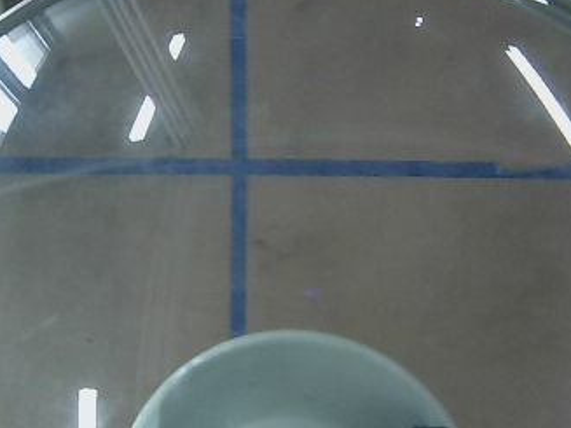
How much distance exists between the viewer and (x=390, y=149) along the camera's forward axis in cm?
42.2

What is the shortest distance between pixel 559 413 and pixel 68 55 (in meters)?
0.409

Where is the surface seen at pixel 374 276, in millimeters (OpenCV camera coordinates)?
(49, 35, 454)

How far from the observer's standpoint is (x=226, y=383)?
152mm

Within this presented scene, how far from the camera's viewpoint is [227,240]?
43.7cm

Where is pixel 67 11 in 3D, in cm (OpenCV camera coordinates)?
(-5.3, -4.9, 19.0)

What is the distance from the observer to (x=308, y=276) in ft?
1.505

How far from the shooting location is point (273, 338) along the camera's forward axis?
162mm

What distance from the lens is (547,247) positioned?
456 millimetres

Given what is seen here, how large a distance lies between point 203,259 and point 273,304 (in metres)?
0.070

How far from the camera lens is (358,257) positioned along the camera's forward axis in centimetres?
45.3

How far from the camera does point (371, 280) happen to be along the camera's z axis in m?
0.455

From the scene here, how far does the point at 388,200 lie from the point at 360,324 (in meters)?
0.070

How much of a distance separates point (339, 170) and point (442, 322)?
10.4 cm

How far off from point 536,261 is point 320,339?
0.327 m

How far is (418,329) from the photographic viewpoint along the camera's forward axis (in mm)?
465

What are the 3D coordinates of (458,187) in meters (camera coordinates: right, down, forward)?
(0.092, -0.014, 0.439)
